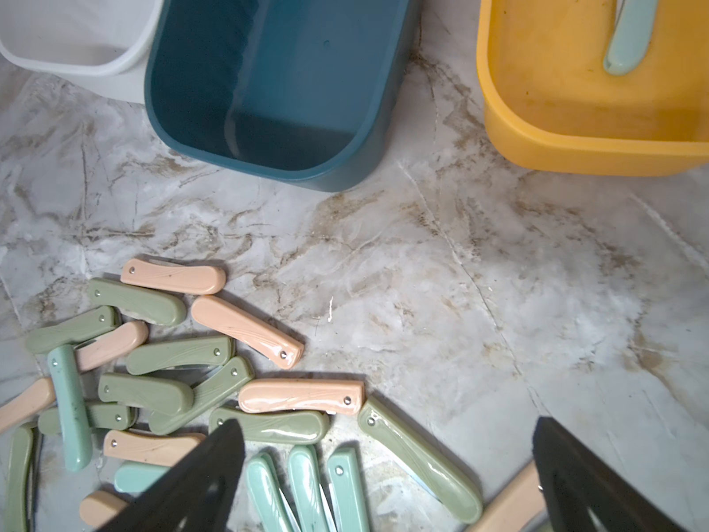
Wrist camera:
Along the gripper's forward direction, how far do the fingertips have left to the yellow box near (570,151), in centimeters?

9.3 cm more.

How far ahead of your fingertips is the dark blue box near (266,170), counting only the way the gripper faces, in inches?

Roughly 4.5 in ahead of the tips.

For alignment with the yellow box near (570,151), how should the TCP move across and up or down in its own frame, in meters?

To line the gripper up with the yellow box near (570,151) in its own frame, it should move 0.088 m to the right and 0.068 m up.

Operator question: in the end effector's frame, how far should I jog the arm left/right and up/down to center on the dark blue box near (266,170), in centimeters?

It's 7.4 cm to the left and 5.6 cm up in the gripper's frame.

